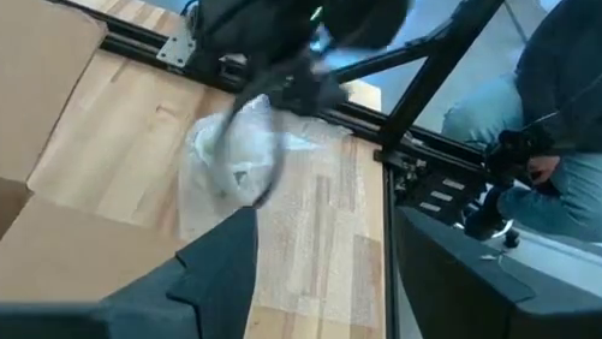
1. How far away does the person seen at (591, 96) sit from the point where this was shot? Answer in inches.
Around 41.9 inches.
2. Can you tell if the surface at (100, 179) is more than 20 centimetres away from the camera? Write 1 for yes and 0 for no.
1
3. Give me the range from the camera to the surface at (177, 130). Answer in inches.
Around 24.2 inches.
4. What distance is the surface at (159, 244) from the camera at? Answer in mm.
The camera is 225 millimetres from the surface at (159, 244).
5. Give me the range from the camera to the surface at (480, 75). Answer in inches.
Approximately 111.4 inches.
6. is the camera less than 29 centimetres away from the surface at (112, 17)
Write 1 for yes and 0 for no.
0
